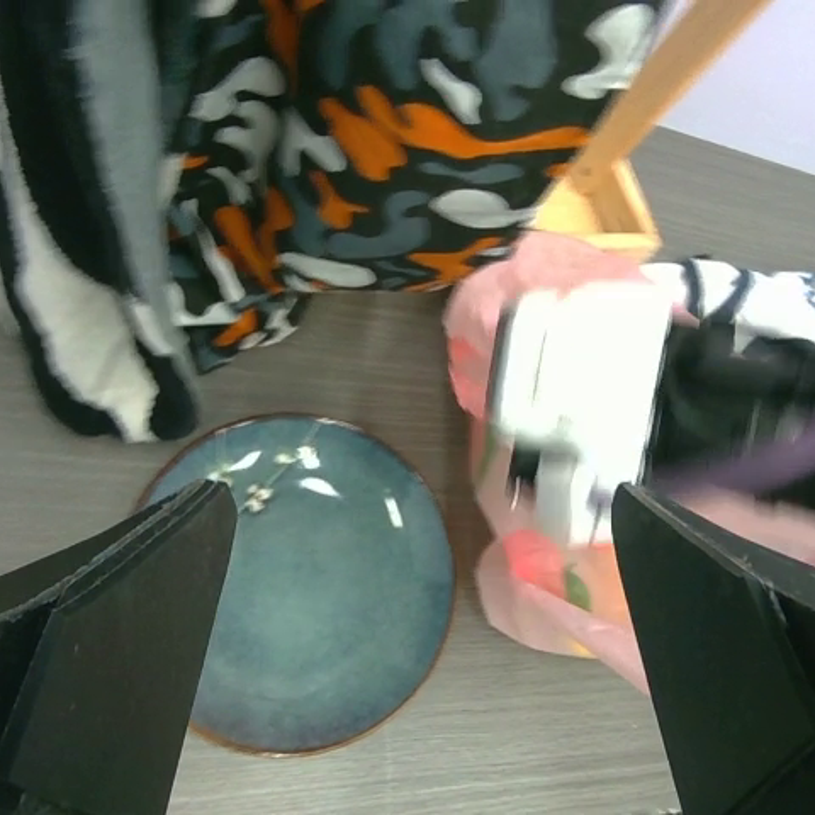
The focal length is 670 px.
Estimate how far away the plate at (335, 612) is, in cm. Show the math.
True size ≈ 20.9 cm
Edge pixels: (271, 416), (345, 742)
Size in pixels = sqrt((345 - 271)^2 + (742 - 416)^2) = 334 px
Depth = focal length * true size / size in pixels = 670 * 20.9 / 334 = 41.9 cm
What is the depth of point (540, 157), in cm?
23.4
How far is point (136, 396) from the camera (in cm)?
36.5
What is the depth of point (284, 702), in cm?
39.6
